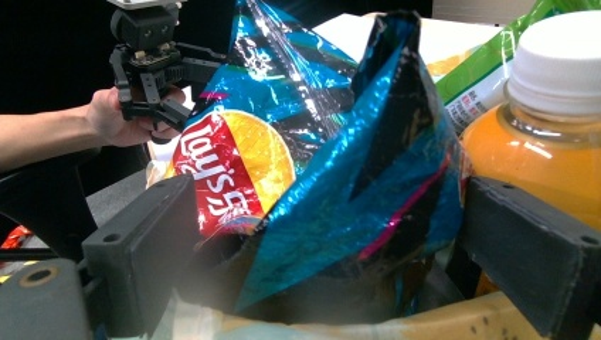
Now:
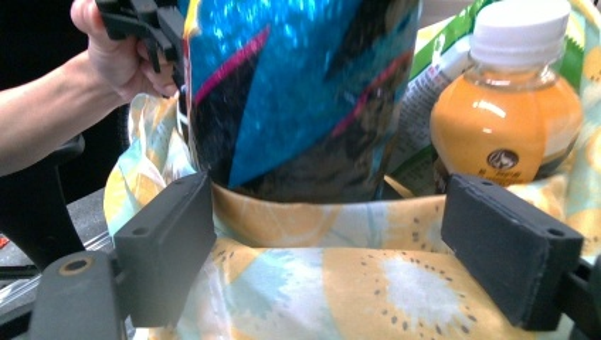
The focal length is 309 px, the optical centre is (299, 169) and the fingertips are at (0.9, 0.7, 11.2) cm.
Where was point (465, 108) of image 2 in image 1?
[499, 149]
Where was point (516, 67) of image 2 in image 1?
[571, 117]
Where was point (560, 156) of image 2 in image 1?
out of view
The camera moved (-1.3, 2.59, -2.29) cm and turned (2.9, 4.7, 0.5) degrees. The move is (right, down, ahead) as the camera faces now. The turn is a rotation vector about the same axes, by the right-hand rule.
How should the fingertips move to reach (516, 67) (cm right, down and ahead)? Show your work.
Match in image 1: (571, 117)
Lens distortion: small
With the camera's turn undone = (571, 117) rotated by (-2.9, -4.7, -0.5) degrees = (527, 134)
Parallax in y = 134 - 67 = 67 px
Pixels from centre = 134 - 169 = -35 px
Depth = (focal length * move down - pixels from centre * move ahead) / parallax = (309 * 2.59 - (-35) * (-2.29)) / 67 = (800.31 - 80.15) / 67 = 720.16 / 67 = 10.7 cm
Right of the camera = (x - centre x) * depth / focal length = (516 - 299) * 10.7 / 309 = 7.5 cm
Down from the camera = (y - centre y) * depth / focal length = (67 - 169) * 10.7 / 309 = -3.5 cm
From the fingertips = (right, down, depth) - fingertips = (7.5, -3.5, 10.7) - (0.9, 0.7, 11.2) = (6.6, -4.2, -0.5) cm
Between the fingers? no
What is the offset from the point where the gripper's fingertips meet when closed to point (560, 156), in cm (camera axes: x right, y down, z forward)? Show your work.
Match in image 1: out of view, so can't triangulate
Depth ~ 12.4 cm
Right of the camera = (x - centre x) * depth / focal length = (560 - 299) * 12.4 / 309 = 10.5 cm
Down from the camera = (y - centre y) * depth / focal length = (156 - 169) * 12.4 / 309 = -0.5 cm
From the fingertips = (right, down, depth) - fingertips = (10.5, -0.5, 12.4) - (0.9, 0.7, 11.2) = (9.6, -1.2, 1.2) cm
Between the fingers? no
